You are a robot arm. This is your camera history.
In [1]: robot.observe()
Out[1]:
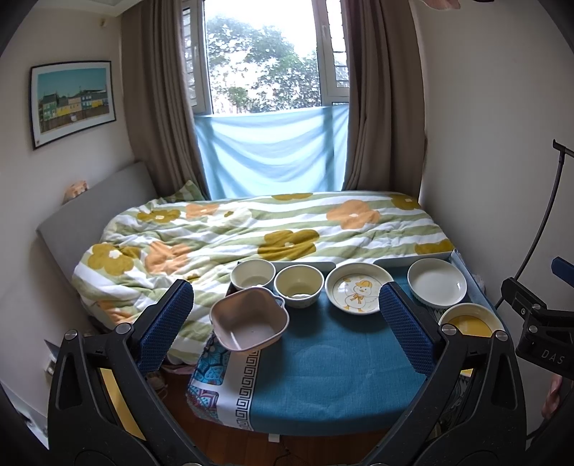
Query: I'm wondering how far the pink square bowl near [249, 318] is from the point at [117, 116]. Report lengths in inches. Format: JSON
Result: {"estimate_in": 68.7}
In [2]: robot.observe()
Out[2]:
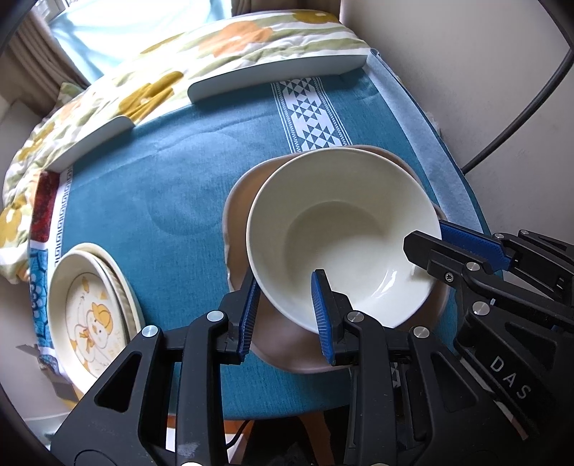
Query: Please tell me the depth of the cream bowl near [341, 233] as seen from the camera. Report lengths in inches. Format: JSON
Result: {"estimate_in": 6.0}
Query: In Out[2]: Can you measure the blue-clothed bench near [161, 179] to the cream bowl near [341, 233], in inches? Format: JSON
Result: {"estimate_in": 8.3}
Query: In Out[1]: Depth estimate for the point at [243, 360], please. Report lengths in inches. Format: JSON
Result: {"estimate_in": 14.8}
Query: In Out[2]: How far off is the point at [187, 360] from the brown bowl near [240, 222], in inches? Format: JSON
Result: {"estimate_in": 3.9}
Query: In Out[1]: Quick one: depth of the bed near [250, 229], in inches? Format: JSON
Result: {"estimate_in": 46.7}
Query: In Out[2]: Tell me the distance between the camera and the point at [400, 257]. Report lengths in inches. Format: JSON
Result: {"estimate_in": 5.3}
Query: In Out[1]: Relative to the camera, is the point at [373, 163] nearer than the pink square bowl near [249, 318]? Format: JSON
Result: {"estimate": false}
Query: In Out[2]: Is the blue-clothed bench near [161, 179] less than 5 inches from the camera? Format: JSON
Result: {"estimate": false}
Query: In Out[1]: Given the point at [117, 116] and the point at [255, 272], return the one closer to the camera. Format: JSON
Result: {"estimate": "point at [255, 272]"}
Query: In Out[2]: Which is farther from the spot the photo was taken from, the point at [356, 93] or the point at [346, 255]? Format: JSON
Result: {"estimate": "point at [356, 93]"}
